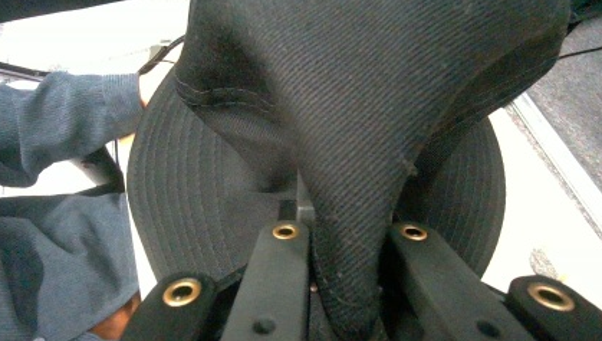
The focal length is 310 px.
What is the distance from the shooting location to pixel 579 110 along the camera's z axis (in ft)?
4.013

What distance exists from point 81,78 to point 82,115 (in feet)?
0.163

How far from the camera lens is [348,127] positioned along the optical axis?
0.216 feet

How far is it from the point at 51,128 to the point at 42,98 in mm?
40

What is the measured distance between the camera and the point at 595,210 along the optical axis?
102.3 cm

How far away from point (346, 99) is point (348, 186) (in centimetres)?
1.8

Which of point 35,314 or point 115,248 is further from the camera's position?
point 115,248

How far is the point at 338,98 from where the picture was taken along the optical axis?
6.6cm

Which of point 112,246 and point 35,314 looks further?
point 112,246

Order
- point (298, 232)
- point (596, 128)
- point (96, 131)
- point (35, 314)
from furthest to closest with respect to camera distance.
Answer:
point (596, 128) > point (96, 131) > point (35, 314) > point (298, 232)

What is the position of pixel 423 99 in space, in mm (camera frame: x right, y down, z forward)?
(25, -14, 64)

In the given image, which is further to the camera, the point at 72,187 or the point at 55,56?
the point at 55,56

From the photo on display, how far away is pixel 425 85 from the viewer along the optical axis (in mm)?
63

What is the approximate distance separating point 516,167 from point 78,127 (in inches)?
25.01

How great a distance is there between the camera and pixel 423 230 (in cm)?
7.9

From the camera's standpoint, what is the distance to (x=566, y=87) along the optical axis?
1266mm

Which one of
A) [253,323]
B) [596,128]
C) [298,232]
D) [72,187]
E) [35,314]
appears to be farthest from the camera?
[596,128]

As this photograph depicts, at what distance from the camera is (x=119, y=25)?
1.322 m

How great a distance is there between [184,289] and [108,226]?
1.574ft

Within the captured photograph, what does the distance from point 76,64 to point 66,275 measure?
3.915ft

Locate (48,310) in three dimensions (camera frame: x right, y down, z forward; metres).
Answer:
(-0.297, 0.164, 0.364)

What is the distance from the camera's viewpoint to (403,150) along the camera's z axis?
6.5 centimetres

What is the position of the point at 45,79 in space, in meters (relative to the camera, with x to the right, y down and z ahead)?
(-0.346, -0.123, 0.417)
